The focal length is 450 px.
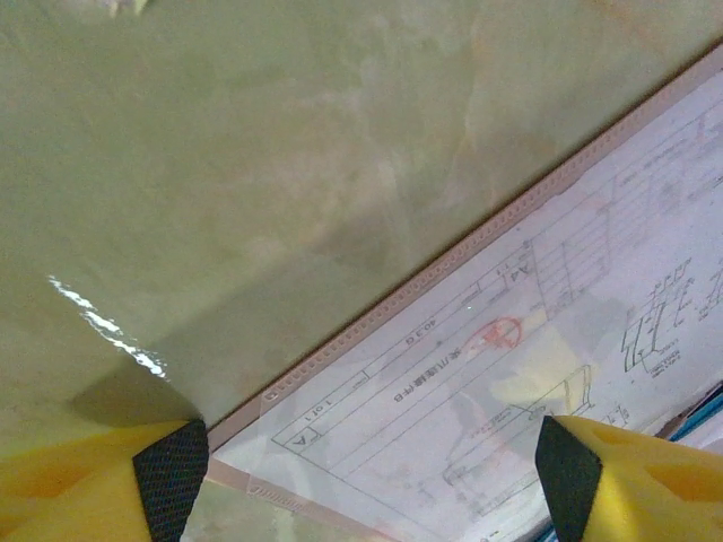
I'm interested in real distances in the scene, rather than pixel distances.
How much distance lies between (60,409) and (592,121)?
0.116 meters

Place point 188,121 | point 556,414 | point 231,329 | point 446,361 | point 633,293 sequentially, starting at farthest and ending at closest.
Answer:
point 556,414 → point 633,293 → point 446,361 → point 231,329 → point 188,121

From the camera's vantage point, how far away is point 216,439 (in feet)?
0.308

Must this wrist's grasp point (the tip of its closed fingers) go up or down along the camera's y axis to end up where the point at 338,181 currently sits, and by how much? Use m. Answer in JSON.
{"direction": "up", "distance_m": 0.045}

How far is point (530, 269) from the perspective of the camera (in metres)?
0.115

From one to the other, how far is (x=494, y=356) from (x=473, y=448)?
0.175 feet

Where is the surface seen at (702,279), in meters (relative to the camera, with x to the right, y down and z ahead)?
(0.142, 0.004, 0.183)

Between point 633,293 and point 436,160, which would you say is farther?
point 633,293

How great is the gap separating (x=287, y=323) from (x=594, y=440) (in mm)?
59

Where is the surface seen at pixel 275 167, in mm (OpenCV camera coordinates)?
(-13, -16, 67)

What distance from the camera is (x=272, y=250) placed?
0.076 meters

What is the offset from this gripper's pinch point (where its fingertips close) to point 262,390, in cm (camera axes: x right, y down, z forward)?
(-2.2, -0.5, -0.2)

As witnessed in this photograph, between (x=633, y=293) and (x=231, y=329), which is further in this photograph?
(x=633, y=293)

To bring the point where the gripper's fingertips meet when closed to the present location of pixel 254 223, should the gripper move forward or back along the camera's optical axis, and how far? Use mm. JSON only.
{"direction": "back", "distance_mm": 24}

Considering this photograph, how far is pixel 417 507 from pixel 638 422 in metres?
0.177

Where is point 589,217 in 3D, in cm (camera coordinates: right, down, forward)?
(5.9, -1.4, 11.4)

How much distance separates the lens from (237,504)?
0.113 m

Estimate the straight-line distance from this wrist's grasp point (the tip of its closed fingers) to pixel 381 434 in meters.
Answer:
0.037

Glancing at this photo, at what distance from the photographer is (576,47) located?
8.1cm

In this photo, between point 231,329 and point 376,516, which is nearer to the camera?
point 231,329

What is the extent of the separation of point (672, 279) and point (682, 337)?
0.220ft

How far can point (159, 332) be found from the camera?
7.4 centimetres

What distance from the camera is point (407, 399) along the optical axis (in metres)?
0.123

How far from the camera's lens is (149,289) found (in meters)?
0.069

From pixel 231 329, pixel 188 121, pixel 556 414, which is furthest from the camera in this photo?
pixel 556 414

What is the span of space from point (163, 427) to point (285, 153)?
0.188ft

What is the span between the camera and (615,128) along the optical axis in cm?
9.9
